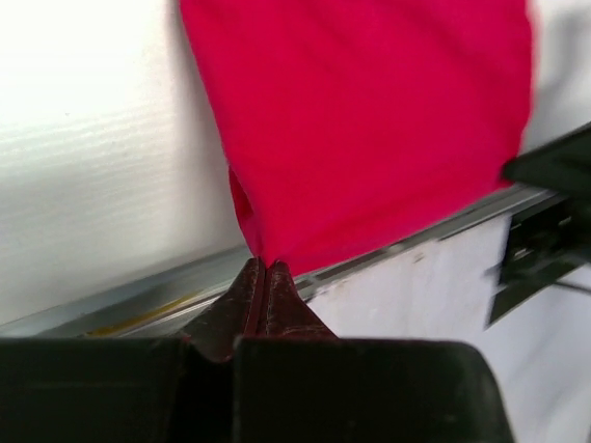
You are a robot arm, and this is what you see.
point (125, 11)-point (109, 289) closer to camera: point (125, 11)
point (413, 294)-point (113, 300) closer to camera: point (113, 300)
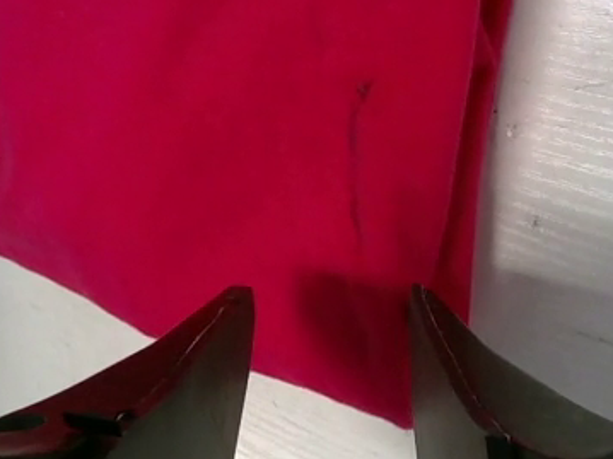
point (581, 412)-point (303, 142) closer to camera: point (581, 412)
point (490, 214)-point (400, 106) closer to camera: point (400, 106)
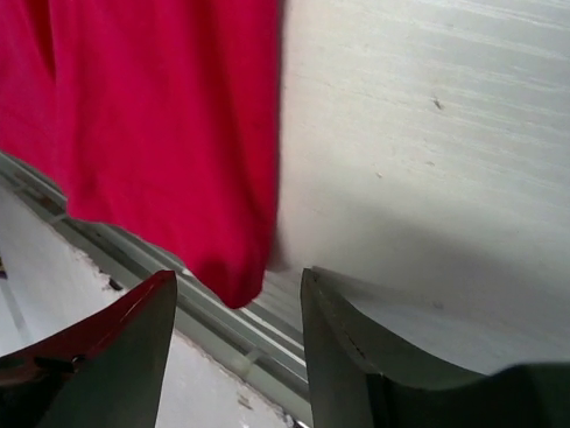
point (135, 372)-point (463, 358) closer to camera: point (135, 372)
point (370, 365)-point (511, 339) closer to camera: point (370, 365)
